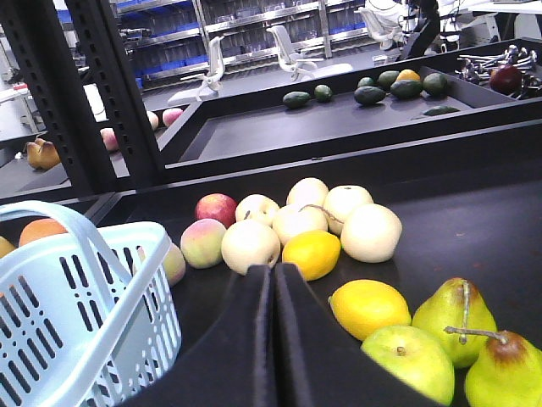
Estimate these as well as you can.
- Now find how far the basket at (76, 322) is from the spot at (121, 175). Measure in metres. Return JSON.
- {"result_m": 0.499}
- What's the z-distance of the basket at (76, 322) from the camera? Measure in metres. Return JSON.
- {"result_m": 0.538}
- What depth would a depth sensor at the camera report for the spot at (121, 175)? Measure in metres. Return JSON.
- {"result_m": 0.982}
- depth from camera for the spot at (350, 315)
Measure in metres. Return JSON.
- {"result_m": 0.441}
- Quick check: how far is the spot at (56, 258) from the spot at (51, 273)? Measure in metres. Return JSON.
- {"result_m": 0.020}
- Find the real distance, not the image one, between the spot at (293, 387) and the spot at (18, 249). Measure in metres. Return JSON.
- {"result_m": 0.522}
